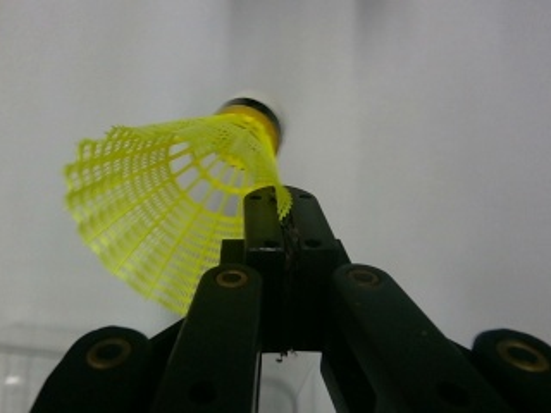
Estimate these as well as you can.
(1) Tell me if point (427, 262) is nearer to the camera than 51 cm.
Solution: yes
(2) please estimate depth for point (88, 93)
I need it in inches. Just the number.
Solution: 11.8
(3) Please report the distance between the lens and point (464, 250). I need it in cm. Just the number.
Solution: 22.9
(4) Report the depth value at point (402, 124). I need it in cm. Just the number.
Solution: 24.6
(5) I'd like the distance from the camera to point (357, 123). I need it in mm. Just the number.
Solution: 252
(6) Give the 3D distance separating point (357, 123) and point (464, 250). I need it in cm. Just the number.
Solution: 10.1
